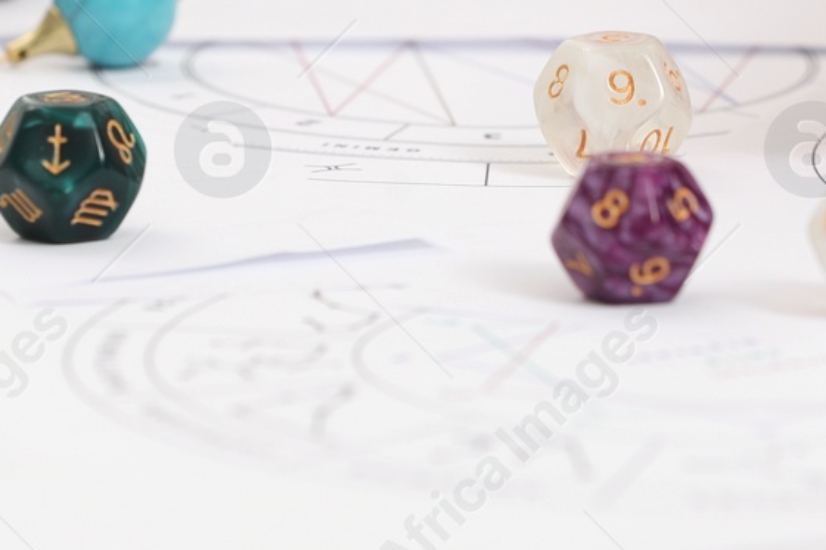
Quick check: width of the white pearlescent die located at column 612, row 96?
roughly 2.1 cm
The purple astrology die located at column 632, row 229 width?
Probably around 2.0 cm.
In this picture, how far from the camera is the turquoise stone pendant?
About 51.3 cm.
